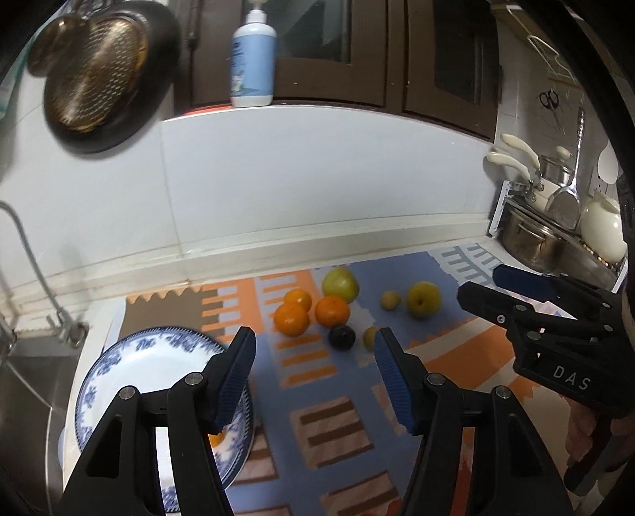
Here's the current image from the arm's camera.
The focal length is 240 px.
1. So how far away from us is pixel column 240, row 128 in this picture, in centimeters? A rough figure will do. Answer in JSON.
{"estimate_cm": 27}
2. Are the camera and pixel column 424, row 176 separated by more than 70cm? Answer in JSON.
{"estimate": false}
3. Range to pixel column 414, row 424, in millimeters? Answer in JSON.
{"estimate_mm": 59}
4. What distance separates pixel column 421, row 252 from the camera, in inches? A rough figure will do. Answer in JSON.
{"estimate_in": 17}
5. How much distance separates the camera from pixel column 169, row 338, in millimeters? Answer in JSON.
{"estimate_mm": 245}
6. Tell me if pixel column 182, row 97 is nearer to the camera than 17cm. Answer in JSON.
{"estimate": false}
